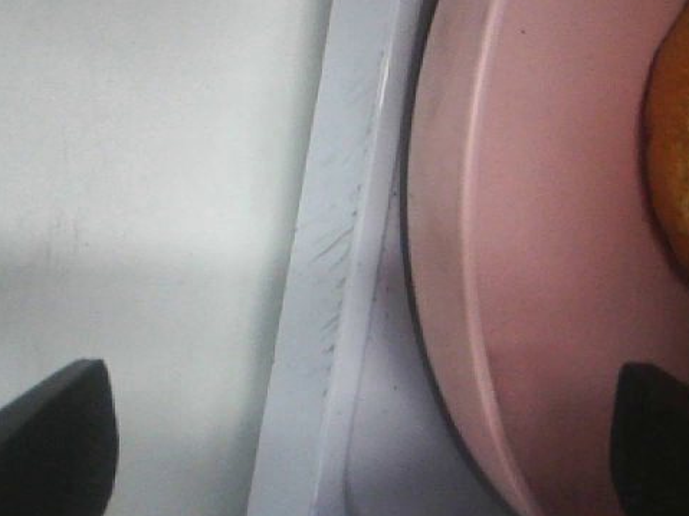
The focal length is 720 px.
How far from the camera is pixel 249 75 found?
0.631ft

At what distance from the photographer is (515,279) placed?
182mm

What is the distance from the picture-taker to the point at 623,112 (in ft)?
0.632

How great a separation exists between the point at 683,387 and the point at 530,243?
7.8 centimetres

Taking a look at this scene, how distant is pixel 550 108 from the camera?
179 mm

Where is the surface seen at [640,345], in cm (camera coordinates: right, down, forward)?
(8.8, 2.6, 21.2)

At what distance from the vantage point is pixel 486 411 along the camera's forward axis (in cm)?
13.4

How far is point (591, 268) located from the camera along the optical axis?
0.198m

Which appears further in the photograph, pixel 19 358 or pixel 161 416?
pixel 161 416

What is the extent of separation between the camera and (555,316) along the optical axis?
19.2 centimetres

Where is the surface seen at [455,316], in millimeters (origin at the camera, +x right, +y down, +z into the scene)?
(21, 11, 133)

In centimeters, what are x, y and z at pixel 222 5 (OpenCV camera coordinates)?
(-3.2, -6.6, 18.5)

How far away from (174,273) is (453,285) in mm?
87

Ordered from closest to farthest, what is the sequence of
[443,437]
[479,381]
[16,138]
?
[479,381], [16,138], [443,437]

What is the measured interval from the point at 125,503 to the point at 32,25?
12.1 centimetres

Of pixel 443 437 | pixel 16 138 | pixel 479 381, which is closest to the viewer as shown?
pixel 479 381

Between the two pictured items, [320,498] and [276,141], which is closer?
[320,498]

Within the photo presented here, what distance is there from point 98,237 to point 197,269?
0.089 ft

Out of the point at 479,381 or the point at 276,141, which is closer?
the point at 479,381

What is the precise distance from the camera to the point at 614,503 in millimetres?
186

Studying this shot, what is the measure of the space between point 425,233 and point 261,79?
0.081 metres

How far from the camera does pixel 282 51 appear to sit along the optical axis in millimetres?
197

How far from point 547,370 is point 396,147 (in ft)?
0.247
